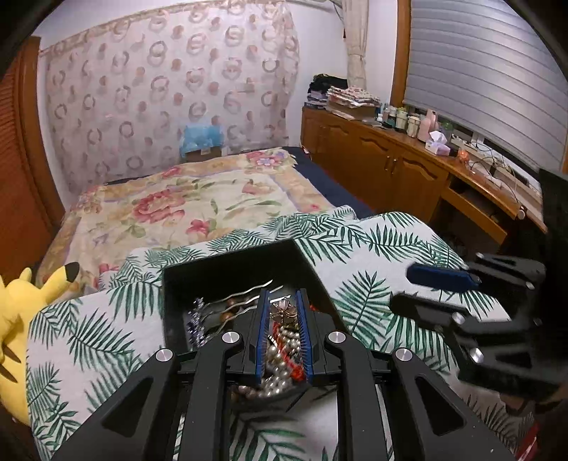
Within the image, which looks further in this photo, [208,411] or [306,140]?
[306,140]

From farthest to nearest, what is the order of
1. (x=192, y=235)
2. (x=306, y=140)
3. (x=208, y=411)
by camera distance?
(x=306, y=140) → (x=192, y=235) → (x=208, y=411)

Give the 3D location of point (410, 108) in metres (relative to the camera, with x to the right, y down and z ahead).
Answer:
(1.041, -1.092, 1.323)

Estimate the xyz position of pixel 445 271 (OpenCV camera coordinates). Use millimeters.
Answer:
(119, 22, 127)

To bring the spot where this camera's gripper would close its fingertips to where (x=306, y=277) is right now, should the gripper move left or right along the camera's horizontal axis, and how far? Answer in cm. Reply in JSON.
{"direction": "right", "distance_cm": 2.1}

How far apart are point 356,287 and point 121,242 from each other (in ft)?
2.682

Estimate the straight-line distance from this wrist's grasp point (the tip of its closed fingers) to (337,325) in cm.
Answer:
5.3

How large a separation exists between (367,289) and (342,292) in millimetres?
33

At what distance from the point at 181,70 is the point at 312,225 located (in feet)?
5.638

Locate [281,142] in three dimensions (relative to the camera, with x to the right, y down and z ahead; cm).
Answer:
(-1.9, -95.1, 195.1)

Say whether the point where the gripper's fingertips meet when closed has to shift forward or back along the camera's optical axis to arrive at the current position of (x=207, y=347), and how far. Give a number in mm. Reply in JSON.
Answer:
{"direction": "back", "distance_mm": 58}

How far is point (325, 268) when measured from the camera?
0.849 ft

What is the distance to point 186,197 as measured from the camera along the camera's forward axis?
0.906 m

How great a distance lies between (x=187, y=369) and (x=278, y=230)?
1.963 feet

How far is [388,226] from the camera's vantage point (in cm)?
32.8

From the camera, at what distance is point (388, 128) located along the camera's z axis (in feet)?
4.307

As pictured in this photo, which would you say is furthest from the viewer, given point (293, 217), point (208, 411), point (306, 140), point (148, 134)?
point (306, 140)

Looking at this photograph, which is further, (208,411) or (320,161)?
(320,161)

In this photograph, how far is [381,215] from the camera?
0.347 meters

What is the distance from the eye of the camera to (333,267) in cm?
26.0

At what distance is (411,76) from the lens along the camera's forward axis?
1137 millimetres

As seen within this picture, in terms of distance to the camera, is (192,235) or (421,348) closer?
(421,348)

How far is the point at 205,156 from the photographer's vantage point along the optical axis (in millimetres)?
1541

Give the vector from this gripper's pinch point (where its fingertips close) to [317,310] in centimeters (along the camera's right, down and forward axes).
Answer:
(2.9, 2.4, 4.7)

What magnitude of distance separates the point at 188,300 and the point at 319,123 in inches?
75.88

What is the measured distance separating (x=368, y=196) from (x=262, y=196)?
2.944 feet

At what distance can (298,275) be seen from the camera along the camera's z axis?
0.679 feet
